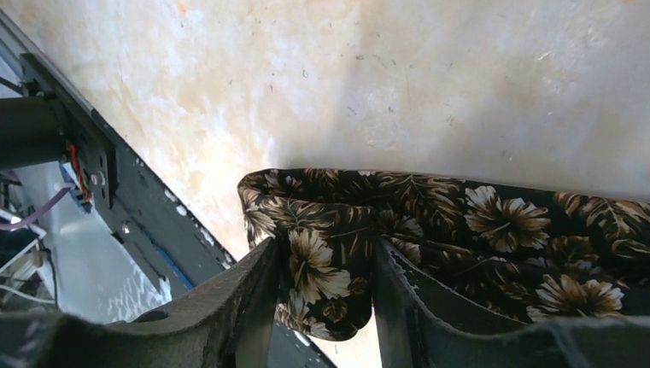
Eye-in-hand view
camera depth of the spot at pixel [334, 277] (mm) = 129
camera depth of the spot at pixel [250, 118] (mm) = 187
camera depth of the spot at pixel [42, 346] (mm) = 32
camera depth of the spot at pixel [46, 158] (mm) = 347
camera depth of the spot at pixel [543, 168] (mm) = 104
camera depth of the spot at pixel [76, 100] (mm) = 348
